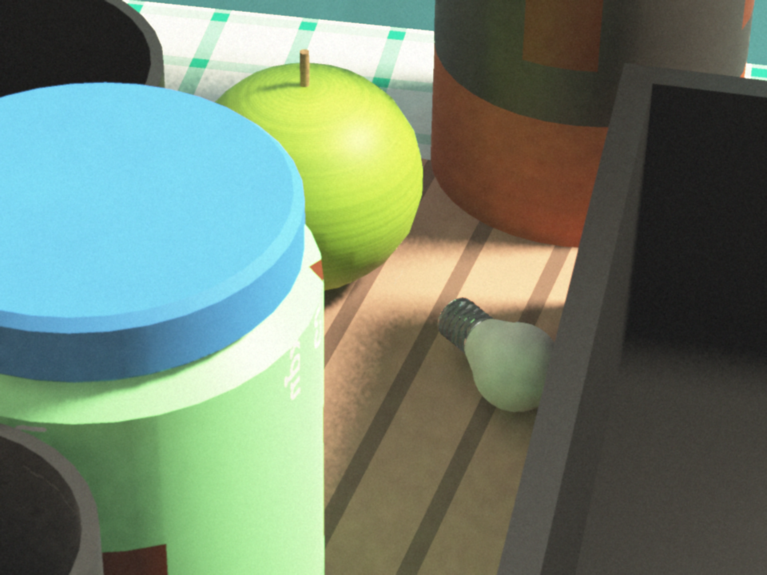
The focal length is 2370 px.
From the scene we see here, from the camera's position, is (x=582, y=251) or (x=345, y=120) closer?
(x=582, y=251)

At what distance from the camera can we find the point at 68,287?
42.8 cm

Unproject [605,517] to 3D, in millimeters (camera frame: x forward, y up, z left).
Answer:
(566, -55, -53)

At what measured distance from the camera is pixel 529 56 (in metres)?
0.626

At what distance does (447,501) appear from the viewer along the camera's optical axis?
574 mm

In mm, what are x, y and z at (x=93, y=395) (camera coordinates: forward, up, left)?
(430, -20, 52)

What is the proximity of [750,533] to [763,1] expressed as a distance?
21.96 inches

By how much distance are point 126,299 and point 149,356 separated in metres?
0.011

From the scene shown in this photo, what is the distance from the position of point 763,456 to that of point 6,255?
0.225 meters

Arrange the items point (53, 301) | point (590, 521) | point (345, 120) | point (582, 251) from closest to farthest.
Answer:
1. point (53, 301)
2. point (582, 251)
3. point (590, 521)
4. point (345, 120)

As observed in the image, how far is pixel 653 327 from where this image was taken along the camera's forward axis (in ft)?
2.050

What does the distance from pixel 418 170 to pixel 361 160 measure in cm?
2.4

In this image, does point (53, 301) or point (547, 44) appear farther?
point (547, 44)

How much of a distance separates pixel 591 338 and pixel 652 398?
0.333 feet

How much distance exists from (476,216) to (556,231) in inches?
0.99

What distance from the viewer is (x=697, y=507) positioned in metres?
0.569

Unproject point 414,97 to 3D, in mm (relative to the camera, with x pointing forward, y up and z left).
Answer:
(720, 58, -9)

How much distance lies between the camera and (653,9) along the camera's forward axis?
61.4 centimetres

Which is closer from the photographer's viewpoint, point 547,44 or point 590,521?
point 590,521

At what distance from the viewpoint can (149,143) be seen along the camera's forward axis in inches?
18.35

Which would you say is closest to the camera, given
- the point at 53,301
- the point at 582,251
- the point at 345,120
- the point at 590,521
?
the point at 53,301

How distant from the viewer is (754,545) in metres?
0.559

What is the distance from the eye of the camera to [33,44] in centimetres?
59.6
